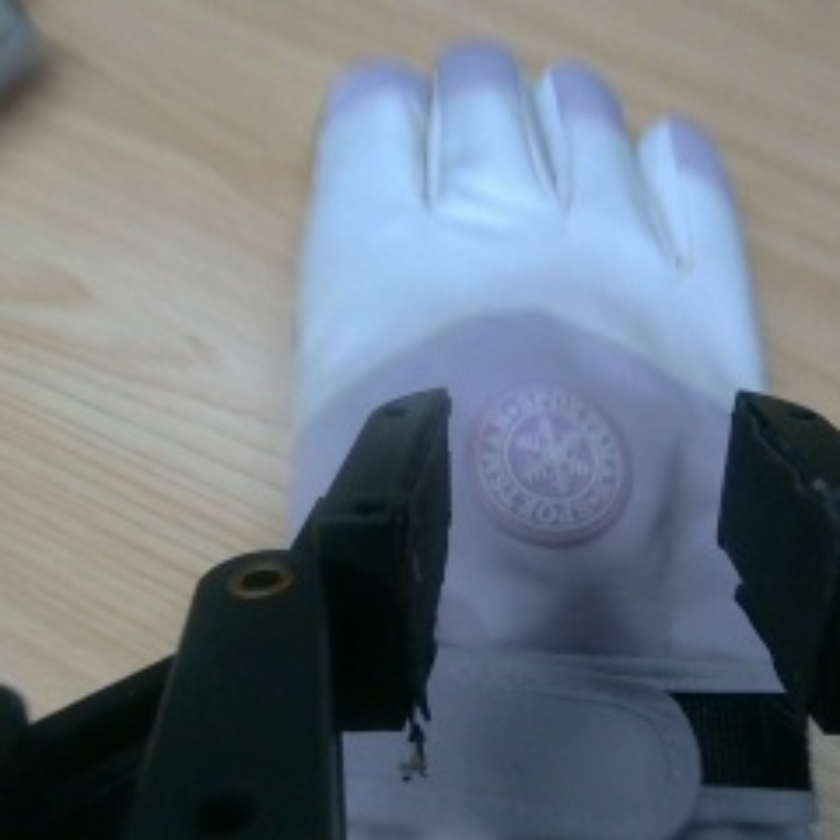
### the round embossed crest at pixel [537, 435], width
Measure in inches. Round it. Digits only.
1

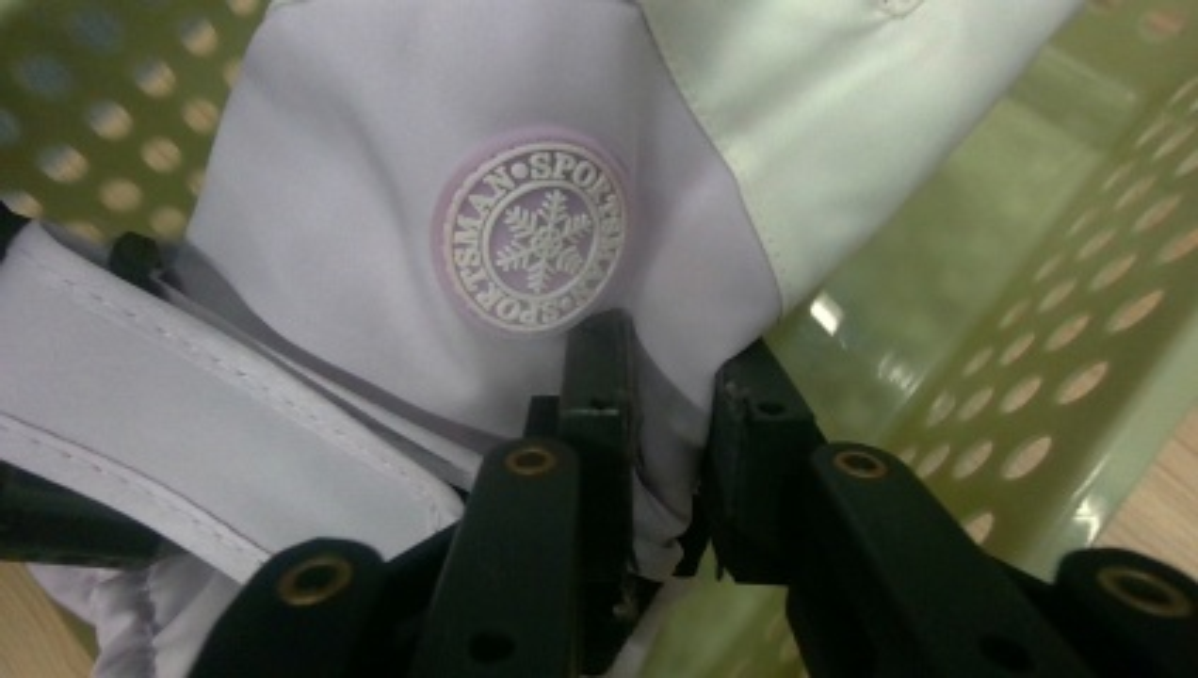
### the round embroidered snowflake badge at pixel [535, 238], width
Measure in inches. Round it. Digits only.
1

